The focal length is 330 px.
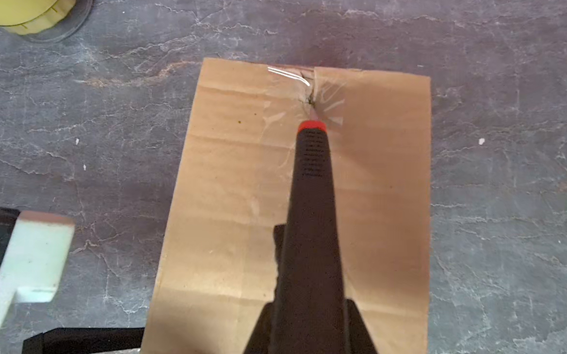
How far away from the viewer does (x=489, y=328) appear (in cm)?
30.5

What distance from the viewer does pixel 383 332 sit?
157mm

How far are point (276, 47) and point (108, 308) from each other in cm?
29.8

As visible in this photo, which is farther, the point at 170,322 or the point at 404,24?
the point at 404,24

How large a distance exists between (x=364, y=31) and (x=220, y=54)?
0.545ft

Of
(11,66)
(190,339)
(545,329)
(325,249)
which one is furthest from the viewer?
(11,66)

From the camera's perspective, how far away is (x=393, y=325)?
157mm

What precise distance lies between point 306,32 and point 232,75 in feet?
0.695

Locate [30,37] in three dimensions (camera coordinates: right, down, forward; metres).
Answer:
(-0.279, -0.147, 0.366)

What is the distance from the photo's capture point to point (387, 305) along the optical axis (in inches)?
6.25

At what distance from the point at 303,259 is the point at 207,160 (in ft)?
0.357

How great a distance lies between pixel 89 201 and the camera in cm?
35.4

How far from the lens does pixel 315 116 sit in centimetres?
17.3

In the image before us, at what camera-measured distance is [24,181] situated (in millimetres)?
362

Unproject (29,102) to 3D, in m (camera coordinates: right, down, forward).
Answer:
(-0.280, -0.080, 0.375)

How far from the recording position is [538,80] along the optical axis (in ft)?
1.076

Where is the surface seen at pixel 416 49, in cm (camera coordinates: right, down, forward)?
(14.9, -13.4, 34.4)

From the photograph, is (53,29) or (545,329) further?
(53,29)

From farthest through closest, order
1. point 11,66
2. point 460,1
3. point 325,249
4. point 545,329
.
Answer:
point 11,66, point 460,1, point 545,329, point 325,249

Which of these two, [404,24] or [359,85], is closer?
[359,85]

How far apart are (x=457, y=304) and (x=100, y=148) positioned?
15.17 inches

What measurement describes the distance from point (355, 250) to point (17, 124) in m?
0.396

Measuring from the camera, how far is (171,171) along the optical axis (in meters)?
0.350
